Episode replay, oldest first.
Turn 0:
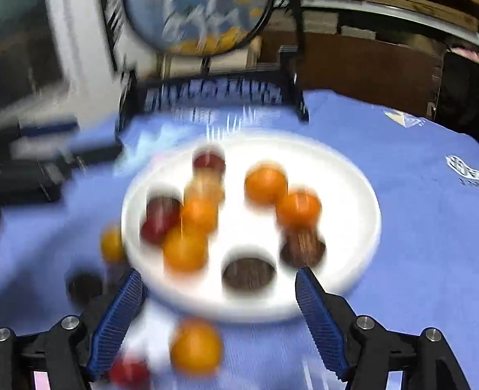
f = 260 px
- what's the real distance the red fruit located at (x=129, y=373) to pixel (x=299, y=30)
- about 0.566 meters
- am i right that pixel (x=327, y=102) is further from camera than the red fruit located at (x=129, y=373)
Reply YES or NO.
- YES
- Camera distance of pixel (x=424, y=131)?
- about 0.427 meters
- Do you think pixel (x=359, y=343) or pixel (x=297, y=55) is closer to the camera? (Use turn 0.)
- pixel (x=359, y=343)
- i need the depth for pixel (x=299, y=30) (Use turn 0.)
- about 0.425 meters
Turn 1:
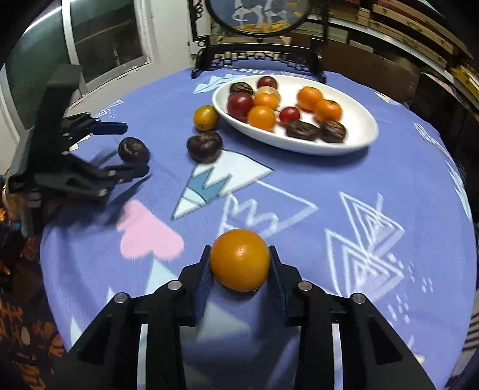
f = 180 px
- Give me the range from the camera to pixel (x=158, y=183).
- about 0.186 meters
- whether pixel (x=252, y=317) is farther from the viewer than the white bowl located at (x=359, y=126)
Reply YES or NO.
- NO
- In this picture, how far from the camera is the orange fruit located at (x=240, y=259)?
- about 0.100 meters
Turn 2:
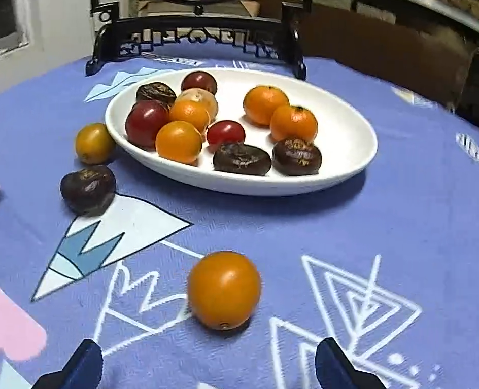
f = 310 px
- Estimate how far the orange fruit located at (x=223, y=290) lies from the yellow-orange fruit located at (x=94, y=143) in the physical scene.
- about 0.179 meters
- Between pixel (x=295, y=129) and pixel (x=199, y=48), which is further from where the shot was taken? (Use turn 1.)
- pixel (x=199, y=48)
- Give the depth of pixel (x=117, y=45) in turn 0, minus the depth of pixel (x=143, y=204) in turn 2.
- 0.225 meters
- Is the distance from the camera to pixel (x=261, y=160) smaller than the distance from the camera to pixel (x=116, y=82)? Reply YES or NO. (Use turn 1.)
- YES
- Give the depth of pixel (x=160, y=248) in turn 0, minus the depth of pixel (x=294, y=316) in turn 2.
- 0.058 meters
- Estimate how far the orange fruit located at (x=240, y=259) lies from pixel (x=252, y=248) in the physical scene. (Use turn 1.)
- about 0.010 meters
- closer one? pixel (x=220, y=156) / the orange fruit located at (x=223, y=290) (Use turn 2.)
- the orange fruit located at (x=223, y=290)
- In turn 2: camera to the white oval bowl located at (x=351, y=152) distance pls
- about 0.278 meters
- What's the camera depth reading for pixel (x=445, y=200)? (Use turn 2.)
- about 0.267 meters
